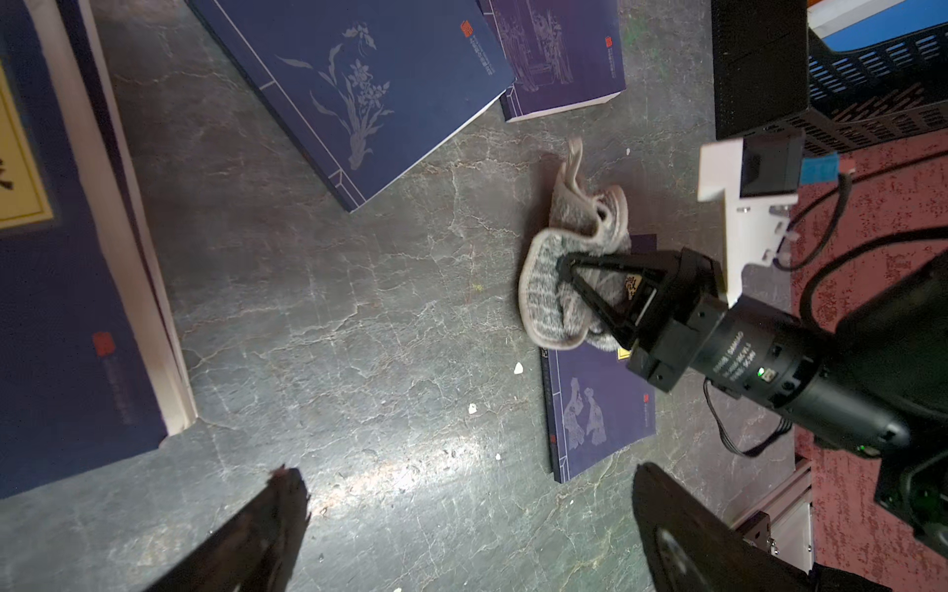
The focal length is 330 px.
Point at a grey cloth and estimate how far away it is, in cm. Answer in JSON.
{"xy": [551, 303], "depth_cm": 26.5}
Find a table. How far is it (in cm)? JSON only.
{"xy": [334, 308], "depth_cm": 19.5}
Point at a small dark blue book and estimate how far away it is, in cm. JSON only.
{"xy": [601, 410], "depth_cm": 30.1}
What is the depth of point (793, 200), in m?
0.18
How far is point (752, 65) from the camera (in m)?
0.40
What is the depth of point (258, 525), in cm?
7.4
